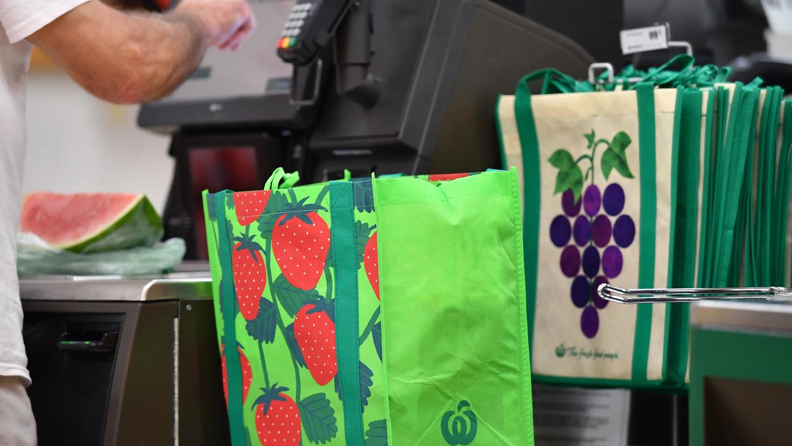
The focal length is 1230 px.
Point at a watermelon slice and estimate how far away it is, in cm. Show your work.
Location: (90, 220)
Edges: (20, 217), (161, 223)
Apparent span = sqrt((161 - 20)**2 + (223 - 217)**2) = 141 px
Actual span ~ 19.3 cm
Depth = focal length * actual span / apparent span = 1230 * 19.3 / 141 = 168.4 cm
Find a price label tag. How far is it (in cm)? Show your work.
Location: (645, 39)
Edges: (622, 43), (667, 35)
Apparent span = sqrt((667 - 622)**2 + (43 - 35)**2) = 46 px
Actual span ~ 6.4 cm
Depth = focal length * actual span / apparent span = 1230 * 6.4 / 46 = 171.1 cm
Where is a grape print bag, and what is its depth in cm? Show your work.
Location: (602, 228)
Edges: (597, 93), (609, 383)
Apparent span = sqrt((609 - 597)**2 + (383 - 93)**2) = 290 px
Actual span ~ 36.8 cm
Depth = focal length * actual span / apparent span = 1230 * 36.8 / 290 = 156.1 cm
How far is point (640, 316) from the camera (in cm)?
153.6
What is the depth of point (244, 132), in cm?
186.3
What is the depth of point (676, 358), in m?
1.53
